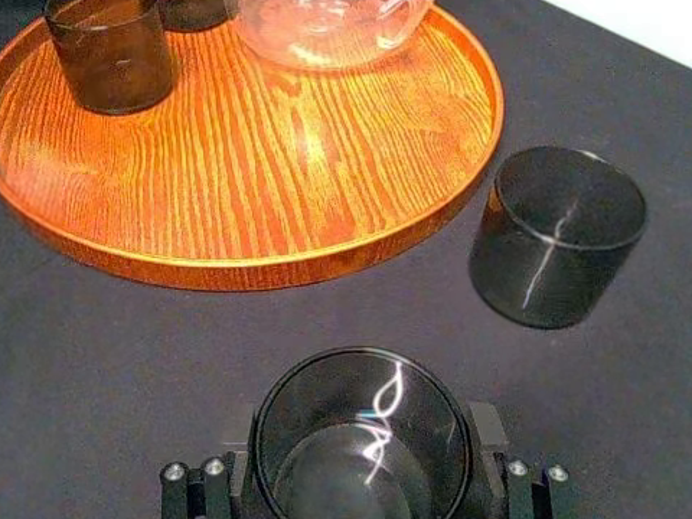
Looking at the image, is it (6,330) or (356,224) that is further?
(356,224)

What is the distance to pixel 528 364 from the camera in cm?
25.4

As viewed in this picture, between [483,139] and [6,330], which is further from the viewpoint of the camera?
[483,139]

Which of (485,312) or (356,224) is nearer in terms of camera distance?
(485,312)

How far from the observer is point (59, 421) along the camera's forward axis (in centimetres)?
22.8

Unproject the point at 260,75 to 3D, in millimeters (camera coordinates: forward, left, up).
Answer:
(391, 60, 128)

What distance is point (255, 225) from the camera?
299 millimetres

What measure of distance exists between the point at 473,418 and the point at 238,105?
0.268 m

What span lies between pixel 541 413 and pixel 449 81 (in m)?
0.242

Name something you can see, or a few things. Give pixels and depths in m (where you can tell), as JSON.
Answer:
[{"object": "round orange-brown tray", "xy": [253, 156], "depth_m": 0.335}, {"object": "dark smoky glass", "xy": [359, 440]}]

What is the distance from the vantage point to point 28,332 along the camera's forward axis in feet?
0.834

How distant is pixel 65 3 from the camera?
1.140ft

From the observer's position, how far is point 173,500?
0.147 m

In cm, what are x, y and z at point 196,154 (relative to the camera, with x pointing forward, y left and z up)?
(33.4, 8.8, 6.2)

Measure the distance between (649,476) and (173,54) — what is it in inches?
15.10

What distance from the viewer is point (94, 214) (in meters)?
0.298

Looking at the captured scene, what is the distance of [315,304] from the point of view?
27.0cm

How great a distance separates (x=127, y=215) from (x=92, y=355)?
0.083m
